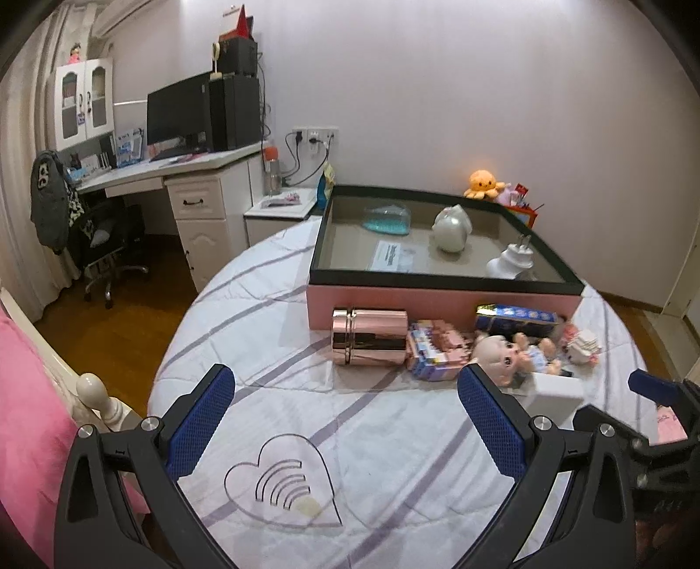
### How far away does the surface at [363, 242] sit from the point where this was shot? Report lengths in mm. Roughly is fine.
347 millimeters

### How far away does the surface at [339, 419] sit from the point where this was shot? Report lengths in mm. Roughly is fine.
158 millimeters

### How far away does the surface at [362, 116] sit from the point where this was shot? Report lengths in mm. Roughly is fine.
1152 millimeters

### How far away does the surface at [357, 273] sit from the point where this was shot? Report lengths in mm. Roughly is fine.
197 millimeters

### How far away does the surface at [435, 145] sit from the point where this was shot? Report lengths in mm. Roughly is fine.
1176 millimeters

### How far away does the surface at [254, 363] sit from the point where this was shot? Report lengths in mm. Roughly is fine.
190 millimeters

